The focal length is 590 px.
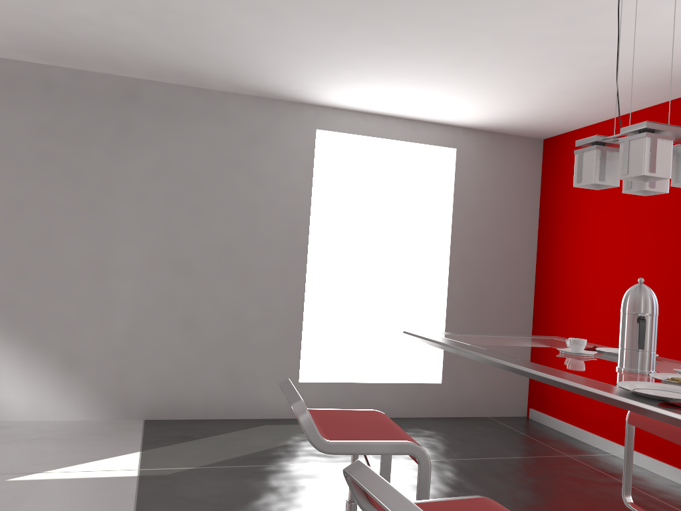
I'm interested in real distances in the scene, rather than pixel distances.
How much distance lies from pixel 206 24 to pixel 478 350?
2462 mm

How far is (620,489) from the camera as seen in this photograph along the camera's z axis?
3.68 m

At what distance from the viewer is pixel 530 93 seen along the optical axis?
167 inches

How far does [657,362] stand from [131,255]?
3.65 meters

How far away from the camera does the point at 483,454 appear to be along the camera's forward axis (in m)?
4.21

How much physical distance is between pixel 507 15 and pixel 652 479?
3106mm

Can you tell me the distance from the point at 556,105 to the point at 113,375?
12.9 feet

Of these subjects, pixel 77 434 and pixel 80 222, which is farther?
pixel 80 222

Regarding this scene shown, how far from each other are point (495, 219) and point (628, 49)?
7.35 ft

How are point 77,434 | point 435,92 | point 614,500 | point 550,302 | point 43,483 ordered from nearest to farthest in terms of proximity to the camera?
point 43,483 → point 614,500 → point 77,434 → point 435,92 → point 550,302

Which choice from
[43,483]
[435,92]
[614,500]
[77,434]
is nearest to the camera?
[43,483]

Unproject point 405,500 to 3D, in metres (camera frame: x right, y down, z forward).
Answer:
(0.11, 0.43, 1.03)

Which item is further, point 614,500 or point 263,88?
point 263,88

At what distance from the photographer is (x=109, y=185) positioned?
444 centimetres

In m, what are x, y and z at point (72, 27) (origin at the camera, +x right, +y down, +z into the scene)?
(-1.63, -1.38, 3.57)

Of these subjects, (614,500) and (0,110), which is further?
(0,110)

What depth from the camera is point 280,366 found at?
15.8 ft

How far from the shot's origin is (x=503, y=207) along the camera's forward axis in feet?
17.8

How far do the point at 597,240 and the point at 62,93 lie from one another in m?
4.29

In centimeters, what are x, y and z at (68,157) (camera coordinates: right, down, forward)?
(-201, -73, 436)

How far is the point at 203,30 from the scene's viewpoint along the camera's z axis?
349 cm

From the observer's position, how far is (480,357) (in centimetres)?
198

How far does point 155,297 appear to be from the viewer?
14.9ft
